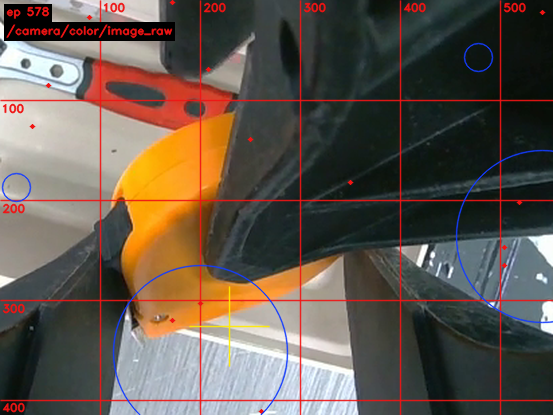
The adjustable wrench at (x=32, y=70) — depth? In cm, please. 33
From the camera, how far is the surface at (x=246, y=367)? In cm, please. 40
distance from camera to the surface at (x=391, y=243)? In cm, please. 10
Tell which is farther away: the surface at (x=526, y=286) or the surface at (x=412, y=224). surface at (x=526, y=286)
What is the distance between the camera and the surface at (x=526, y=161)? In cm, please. 7
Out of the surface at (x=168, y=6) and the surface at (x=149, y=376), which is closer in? surface at (x=168, y=6)
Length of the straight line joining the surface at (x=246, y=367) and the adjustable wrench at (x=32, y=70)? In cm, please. 26
